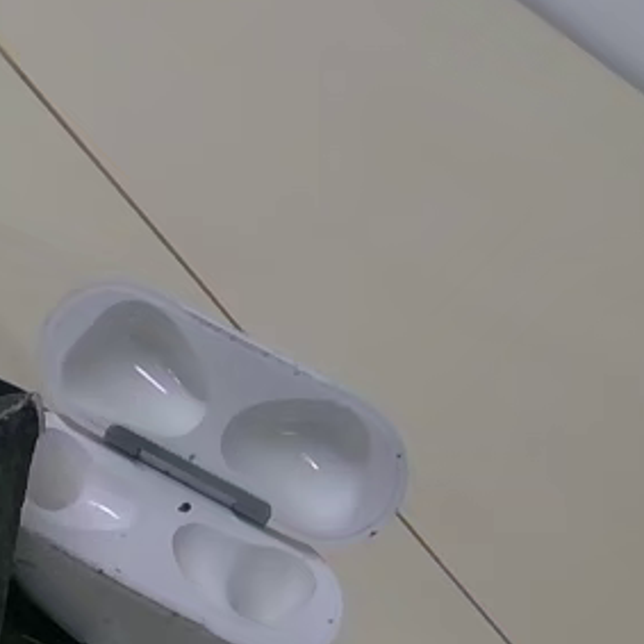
**Question:** Does the lid span more than 1 centimeter in width?
A. Yes
B. No
**Answer:** A

**Question:** In the wrist camera's frame, what's the left/right, up/down and forward/back translation from the lid at pixel (151, 376) to the earbud case at pixel (201, 463)?
**Answer:** right: 1 centimeter / down: 1 centimeter / back: 1 centimeter

